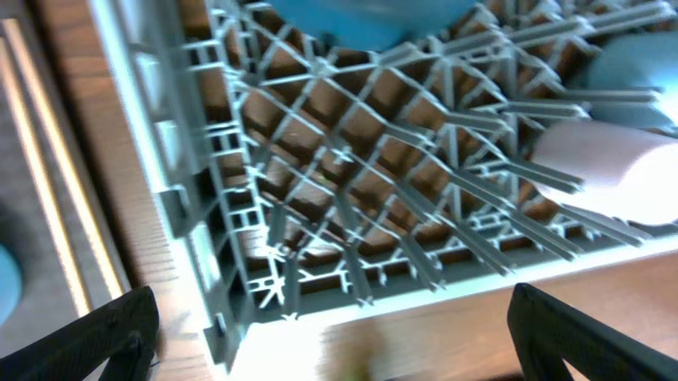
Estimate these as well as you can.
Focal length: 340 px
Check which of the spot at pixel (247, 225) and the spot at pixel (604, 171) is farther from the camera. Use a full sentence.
Of the pair the spot at pixel (247, 225) and the spot at pixel (604, 171), the one farther out is the spot at pixel (247, 225).
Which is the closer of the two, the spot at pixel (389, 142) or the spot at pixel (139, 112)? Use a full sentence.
For the spot at pixel (389, 142) versus the spot at pixel (139, 112), closer to the camera is the spot at pixel (139, 112).
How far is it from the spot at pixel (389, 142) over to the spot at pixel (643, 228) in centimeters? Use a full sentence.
A string stretched from the spot at pixel (389, 142) to the spot at pixel (643, 228) would measure 27.7cm.
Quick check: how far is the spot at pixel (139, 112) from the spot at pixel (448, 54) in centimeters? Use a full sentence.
Measured in 3D, the distance from the spot at pixel (139, 112) to the spot at pixel (448, 54) is 22.2cm.
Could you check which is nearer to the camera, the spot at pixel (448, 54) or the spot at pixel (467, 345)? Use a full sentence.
Of the spot at pixel (448, 54) and the spot at pixel (467, 345), the one in front from the camera's view is the spot at pixel (448, 54).
